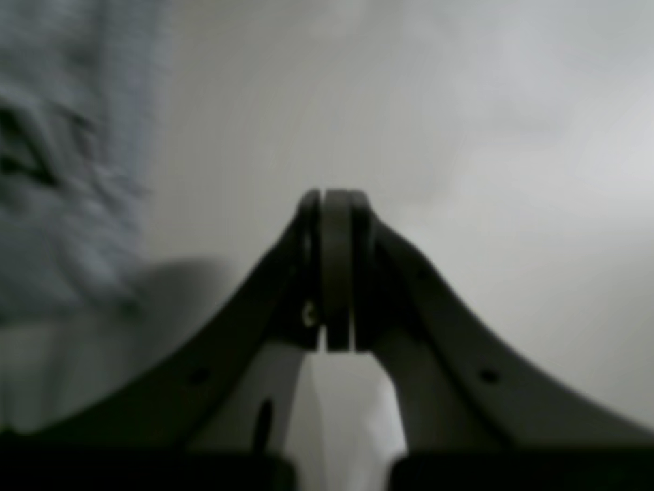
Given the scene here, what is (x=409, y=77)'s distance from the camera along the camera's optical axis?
16.4cm

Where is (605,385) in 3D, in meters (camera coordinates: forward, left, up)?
(0.169, -0.132, -0.066)

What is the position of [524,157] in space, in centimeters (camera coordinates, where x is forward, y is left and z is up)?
(16.3, -8.9, 4.0)

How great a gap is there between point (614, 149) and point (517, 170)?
4.4cm

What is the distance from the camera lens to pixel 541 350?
0.17m

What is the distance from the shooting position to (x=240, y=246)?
0.573 ft

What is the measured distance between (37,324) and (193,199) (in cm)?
9.7

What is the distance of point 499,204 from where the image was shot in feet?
0.55

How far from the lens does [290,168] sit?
0.559 ft

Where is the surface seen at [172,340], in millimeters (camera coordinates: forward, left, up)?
(180, 72, -45)

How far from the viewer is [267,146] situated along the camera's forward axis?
6.71 inches

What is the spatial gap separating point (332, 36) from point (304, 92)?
2.7cm

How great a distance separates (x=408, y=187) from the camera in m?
0.17

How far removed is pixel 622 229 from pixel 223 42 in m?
0.20

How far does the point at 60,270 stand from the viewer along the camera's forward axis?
7.12 inches

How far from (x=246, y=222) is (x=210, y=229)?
17mm

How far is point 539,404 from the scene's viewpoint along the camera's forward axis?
0.05 meters

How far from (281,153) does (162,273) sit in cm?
7.9
